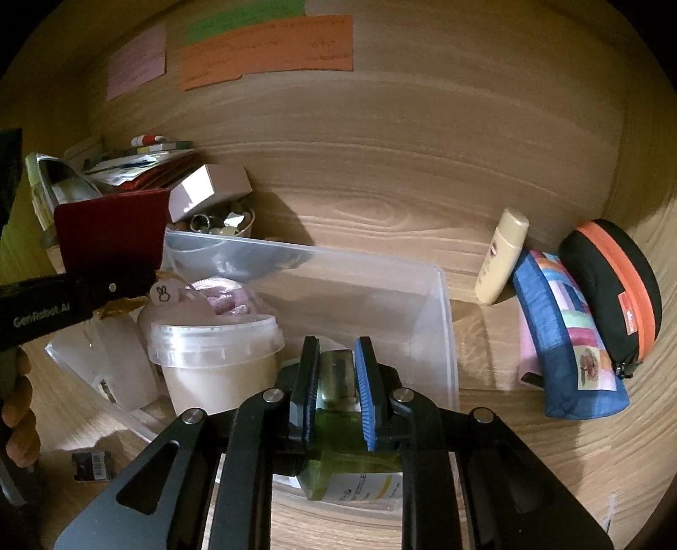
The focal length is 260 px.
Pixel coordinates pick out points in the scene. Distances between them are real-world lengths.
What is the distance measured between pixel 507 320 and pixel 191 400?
28.3 cm

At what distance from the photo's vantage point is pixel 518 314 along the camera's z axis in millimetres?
236

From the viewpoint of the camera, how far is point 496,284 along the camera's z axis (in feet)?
0.752

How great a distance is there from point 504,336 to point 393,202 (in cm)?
18.0

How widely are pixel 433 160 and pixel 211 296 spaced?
0.244 m

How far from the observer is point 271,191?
0.284 meters

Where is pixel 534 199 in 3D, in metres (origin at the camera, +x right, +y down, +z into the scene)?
(0.216, -0.088, 0.212)

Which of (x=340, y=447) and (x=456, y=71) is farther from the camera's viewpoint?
(x=456, y=71)

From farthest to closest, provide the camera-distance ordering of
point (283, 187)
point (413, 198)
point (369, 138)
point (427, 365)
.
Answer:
point (283, 187) → point (413, 198) → point (369, 138) → point (427, 365)

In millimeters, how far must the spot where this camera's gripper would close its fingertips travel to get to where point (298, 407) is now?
60

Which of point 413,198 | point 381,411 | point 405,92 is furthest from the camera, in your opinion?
point 413,198

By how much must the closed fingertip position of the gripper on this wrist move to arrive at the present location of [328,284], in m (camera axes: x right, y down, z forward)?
(-0.006, -0.034, 0.077)

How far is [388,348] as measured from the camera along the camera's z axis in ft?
0.689

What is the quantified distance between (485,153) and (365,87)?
0.434 ft

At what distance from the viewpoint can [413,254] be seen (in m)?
0.293

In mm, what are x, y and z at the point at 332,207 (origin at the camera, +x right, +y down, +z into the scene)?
(-2, -82, 282)

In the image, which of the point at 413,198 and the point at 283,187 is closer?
the point at 413,198

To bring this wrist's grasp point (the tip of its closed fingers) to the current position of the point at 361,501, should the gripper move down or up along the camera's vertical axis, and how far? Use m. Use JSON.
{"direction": "down", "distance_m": 0.047}

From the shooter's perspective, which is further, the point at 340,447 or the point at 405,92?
the point at 405,92

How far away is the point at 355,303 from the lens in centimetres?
21.2

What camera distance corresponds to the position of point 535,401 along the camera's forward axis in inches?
6.25

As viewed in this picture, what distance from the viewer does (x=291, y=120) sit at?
22.9 centimetres

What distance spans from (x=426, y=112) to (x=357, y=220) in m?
0.141

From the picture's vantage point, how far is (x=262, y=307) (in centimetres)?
21.7

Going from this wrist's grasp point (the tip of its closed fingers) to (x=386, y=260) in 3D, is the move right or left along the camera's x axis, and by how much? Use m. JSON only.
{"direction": "right", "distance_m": 0.035}

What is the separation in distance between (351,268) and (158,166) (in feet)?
0.734

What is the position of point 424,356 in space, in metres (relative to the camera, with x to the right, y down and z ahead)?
(0.062, 0.051, 0.168)
